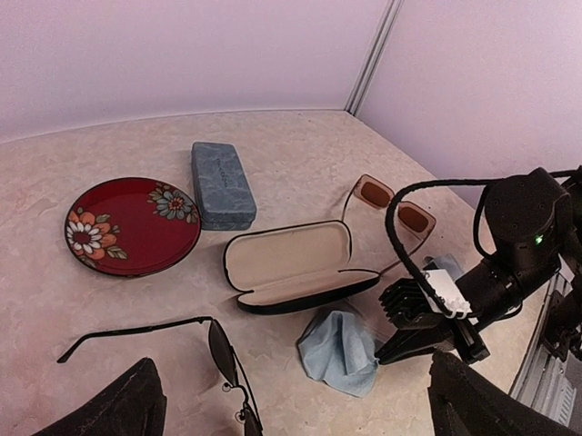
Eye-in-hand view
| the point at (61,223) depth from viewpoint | 0.31 m |
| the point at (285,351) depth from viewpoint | 0.29 m |
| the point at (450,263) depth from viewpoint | 0.46 m |
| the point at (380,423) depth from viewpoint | 0.25 m |
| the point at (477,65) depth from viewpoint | 0.63 m |
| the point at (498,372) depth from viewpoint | 0.33 m |
